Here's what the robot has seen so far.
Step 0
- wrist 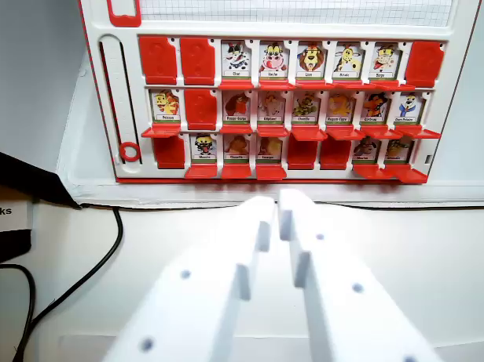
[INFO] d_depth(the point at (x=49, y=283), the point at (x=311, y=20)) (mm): 47
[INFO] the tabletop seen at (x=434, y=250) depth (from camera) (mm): 277
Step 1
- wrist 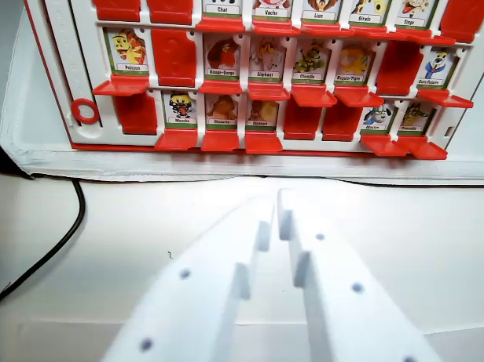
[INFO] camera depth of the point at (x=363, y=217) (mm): 248
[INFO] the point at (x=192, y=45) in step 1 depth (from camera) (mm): 182
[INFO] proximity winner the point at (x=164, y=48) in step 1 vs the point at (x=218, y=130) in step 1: point at (x=164, y=48) in step 1
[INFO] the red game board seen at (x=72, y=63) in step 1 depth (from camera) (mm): 185
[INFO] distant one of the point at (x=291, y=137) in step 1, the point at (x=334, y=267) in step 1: point at (x=291, y=137) in step 1
